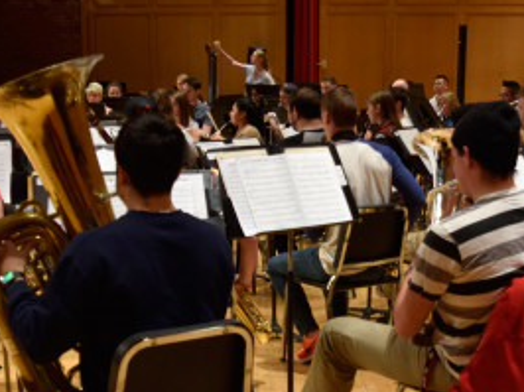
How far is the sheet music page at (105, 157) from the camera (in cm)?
485.2
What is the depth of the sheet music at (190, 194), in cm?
386.9
